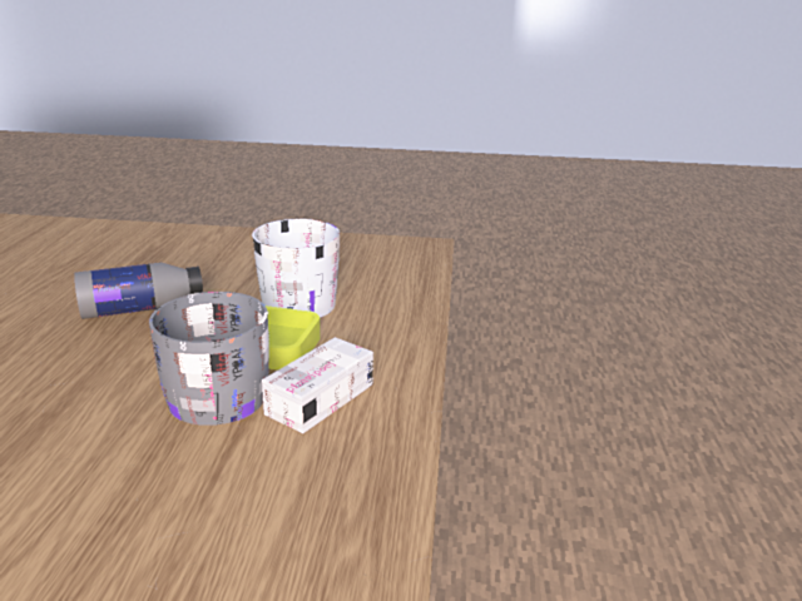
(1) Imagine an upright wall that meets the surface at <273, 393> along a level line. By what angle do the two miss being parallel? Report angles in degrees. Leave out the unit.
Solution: 1
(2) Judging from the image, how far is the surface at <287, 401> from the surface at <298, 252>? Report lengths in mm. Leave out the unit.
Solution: 182
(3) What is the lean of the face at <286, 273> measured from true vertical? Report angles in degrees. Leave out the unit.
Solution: 4
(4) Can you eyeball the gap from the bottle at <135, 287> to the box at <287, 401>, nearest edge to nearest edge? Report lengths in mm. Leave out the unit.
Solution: 188
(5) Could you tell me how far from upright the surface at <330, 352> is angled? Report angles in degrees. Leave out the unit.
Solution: 90
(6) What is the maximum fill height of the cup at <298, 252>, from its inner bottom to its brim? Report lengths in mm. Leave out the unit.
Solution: 75
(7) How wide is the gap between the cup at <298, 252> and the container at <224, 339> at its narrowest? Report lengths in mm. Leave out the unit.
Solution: 96
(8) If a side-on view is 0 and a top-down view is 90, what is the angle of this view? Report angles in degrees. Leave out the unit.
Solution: 25
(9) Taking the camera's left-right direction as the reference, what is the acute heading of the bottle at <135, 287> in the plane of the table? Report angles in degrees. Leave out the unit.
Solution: 22
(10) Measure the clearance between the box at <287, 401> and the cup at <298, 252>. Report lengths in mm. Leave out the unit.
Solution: 99
